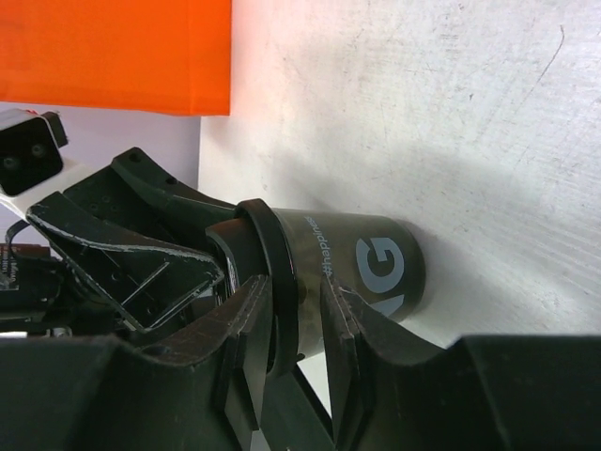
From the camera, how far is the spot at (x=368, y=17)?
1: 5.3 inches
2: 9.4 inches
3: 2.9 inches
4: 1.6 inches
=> 2
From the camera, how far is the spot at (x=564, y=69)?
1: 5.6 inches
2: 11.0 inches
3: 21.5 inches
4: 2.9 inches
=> 1
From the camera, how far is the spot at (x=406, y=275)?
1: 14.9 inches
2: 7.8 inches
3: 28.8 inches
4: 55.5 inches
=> 2
